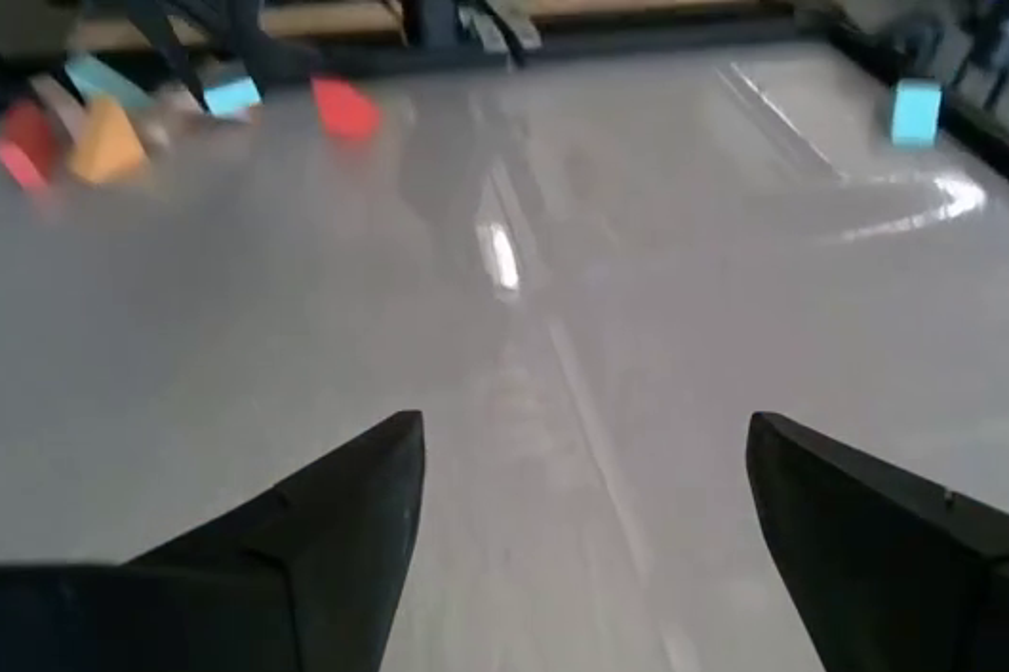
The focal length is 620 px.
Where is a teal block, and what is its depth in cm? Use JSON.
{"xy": [918, 94], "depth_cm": 44.9}
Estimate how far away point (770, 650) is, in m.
0.22
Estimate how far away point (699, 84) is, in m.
0.52
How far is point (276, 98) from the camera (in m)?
0.51
